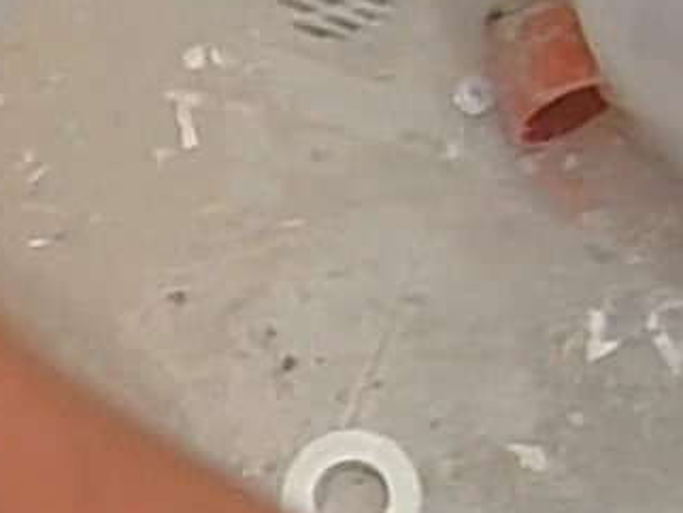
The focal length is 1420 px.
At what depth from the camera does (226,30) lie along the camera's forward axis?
0.812 m

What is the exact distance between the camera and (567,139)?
2.505 feet

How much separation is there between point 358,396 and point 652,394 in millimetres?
150

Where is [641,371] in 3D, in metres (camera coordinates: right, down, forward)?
(0.153, 0.058, 0.714)

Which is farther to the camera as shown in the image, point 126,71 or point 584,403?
point 126,71

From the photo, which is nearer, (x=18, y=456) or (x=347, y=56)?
(x=18, y=456)

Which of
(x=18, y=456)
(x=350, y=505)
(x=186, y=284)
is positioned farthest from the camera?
(x=186, y=284)

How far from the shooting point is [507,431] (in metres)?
0.715

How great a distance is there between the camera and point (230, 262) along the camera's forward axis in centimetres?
77.1

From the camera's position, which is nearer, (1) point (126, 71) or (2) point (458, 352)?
(2) point (458, 352)

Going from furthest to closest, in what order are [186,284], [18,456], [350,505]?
[186,284] > [350,505] > [18,456]

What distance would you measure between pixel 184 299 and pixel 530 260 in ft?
0.605

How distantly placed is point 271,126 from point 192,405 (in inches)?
6.43

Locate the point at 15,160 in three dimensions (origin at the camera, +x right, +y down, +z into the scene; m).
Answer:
(-0.176, -0.051, 0.791)

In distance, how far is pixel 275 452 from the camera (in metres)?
0.722

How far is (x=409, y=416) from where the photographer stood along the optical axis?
0.728m

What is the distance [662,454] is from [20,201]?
14.42 inches

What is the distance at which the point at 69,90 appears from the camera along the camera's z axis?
806 mm

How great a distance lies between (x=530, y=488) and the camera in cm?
70.7

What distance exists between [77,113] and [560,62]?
27.0 centimetres

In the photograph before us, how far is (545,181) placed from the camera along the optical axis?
2.498 ft

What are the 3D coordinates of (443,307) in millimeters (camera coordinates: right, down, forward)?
(53, 26, 735)

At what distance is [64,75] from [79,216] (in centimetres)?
8.4
